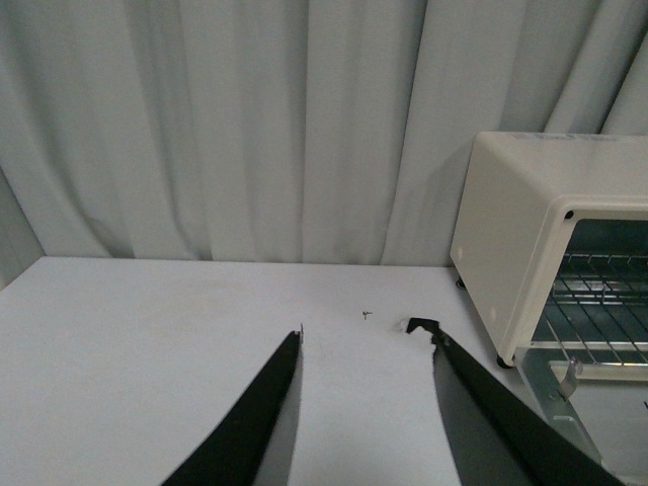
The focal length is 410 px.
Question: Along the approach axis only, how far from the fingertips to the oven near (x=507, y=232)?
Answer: 28.1 cm

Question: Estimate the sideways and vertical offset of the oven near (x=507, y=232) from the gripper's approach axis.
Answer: 17.7 cm right, 11.8 cm down

